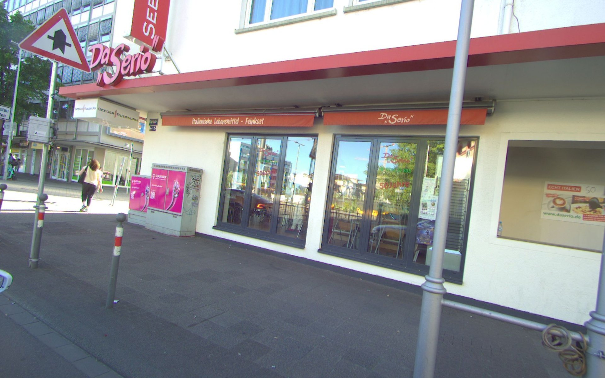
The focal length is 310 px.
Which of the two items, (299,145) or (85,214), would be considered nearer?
(85,214)

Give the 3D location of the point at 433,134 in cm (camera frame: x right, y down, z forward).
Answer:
(228, -106, 548)

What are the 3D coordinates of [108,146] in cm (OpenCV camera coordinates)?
(-1458, -368, 2317)

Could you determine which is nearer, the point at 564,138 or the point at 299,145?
the point at 564,138

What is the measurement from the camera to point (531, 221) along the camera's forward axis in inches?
251

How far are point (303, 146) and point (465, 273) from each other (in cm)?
1089

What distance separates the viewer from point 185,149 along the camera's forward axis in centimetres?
862

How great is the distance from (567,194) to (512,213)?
3.23ft

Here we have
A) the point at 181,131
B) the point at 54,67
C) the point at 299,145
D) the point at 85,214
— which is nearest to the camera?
the point at 54,67

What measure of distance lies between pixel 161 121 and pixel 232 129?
285 cm

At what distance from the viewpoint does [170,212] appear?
7.96 m

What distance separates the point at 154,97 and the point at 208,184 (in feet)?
7.96

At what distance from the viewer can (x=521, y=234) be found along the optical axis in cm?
644

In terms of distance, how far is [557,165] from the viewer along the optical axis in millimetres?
6229

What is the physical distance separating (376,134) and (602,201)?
442 cm

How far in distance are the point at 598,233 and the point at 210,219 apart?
27.1 ft

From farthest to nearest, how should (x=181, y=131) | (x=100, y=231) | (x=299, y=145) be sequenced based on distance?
(x=299, y=145) → (x=181, y=131) → (x=100, y=231)

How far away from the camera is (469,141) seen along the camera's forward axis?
5.26 metres

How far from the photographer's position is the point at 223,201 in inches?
311

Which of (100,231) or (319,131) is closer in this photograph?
(319,131)

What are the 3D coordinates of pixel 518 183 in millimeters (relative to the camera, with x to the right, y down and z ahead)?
(4514, -283, 6527)

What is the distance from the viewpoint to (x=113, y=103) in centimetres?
886

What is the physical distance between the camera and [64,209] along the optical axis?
10.4m
